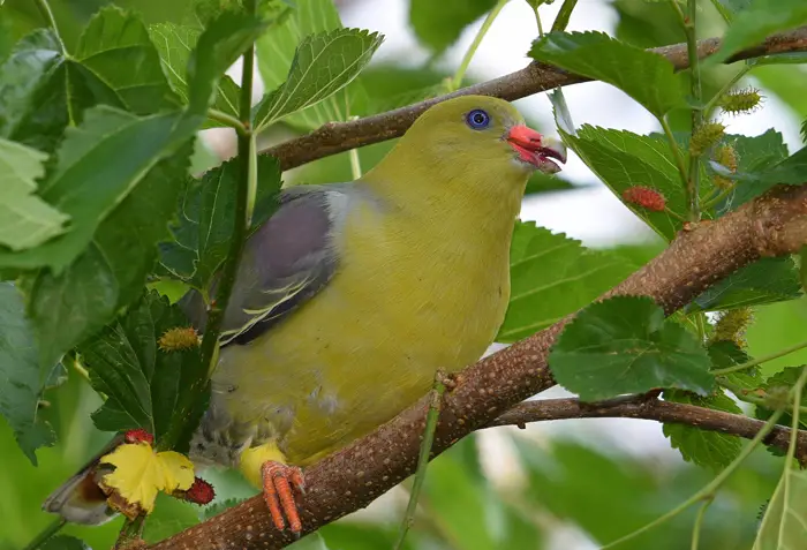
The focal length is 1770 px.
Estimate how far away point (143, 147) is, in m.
0.418
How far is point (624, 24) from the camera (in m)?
0.717
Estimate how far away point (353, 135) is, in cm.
64.0
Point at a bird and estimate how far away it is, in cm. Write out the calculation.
Location: (357, 302)
Edge pixels: (90, 524), (528, 127)
Apparent size = sqrt((528 - 90)^2 + (524 - 127)^2) = 591 px
True size ≈ 21.5 cm
Distance = focal length * true size / apparent size = 1770 * 21.5 / 591 = 64.4 cm
